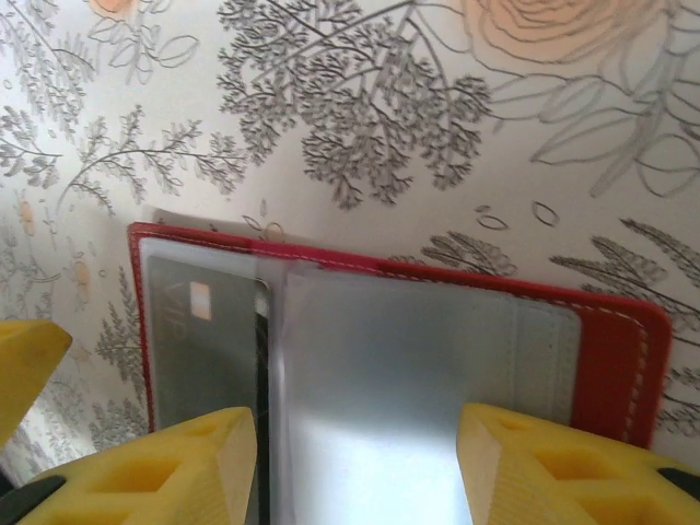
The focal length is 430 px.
### For this image, determine the depth of the card holder at 613,350. Use millimetres. Tell me briefly.
Roughly 77 mm from the viewpoint.

### Which object has the greater depth, the pocketed card at 203,339 or pixel 448,378? Answer in a sentence.
The more distant is the pocketed card at 203,339.

### distance from camera to pixel 672,382? Use millimetres. Tell me briefly.
75 mm, roughly.

### What's the 3D distance pixel 675,93 to the card holder at 613,350? Use millimetres. Answer in a sentence.
That's roughly 45 mm.

### Which is farther from the spot the photo was taken from, pixel 675,93 or pixel 330,353? Answer in a sentence.
Pixel 330,353 is farther.

### At what distance from the camera does pixel 458,211 appear? Use millimetres. Answer in a sentence.
The camera is 92 mm from pixel 458,211.

